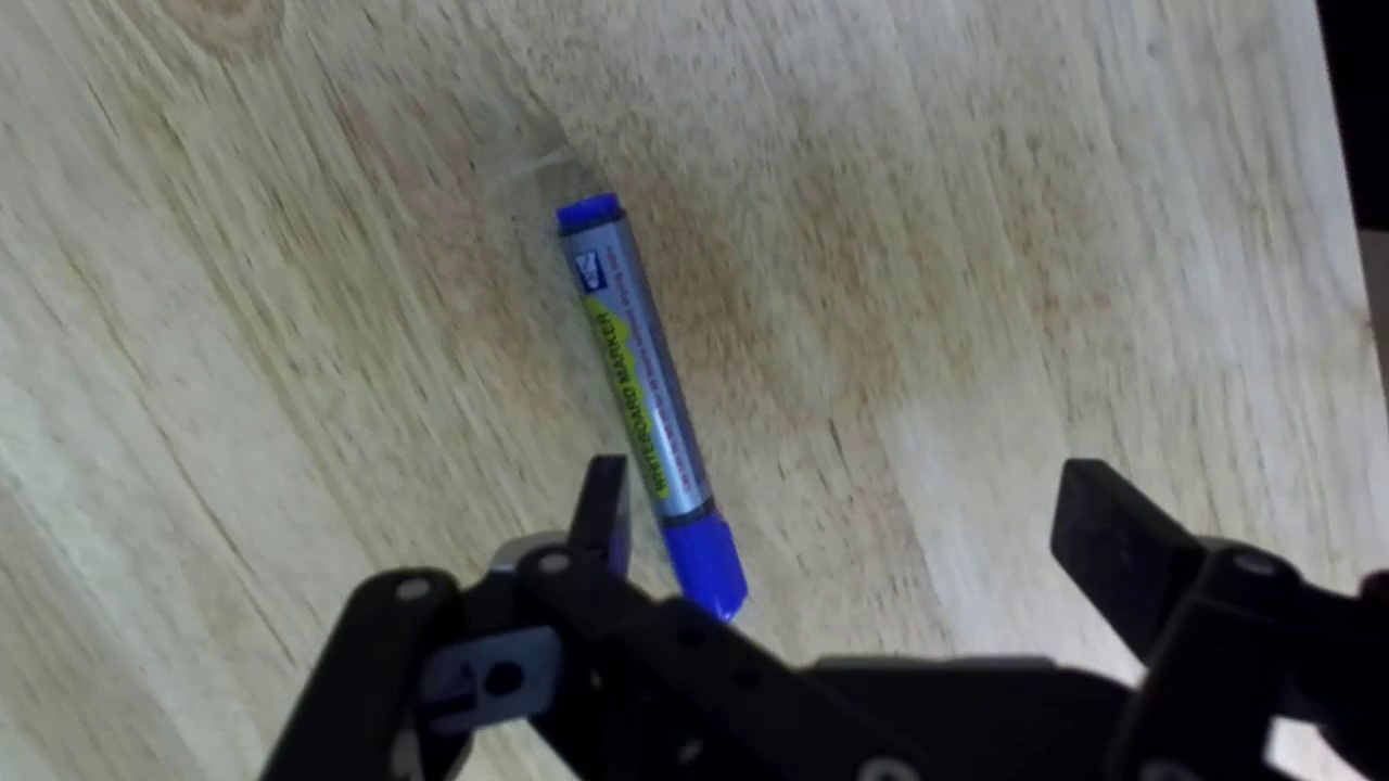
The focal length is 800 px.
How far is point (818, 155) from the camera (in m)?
0.21
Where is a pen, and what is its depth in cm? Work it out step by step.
Pixel: (650, 391)
Endpoints: (624, 420), (684, 400)
Span in the image = √((684 - 624)² + (420 - 400)²) = 63 px
Real span ≈ 1.7 cm
Distance from the camera = focal length × real span / span in the image = 800 × 1.7 / 63 = 21.6 cm
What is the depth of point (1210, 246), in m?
0.22
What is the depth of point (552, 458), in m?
0.24
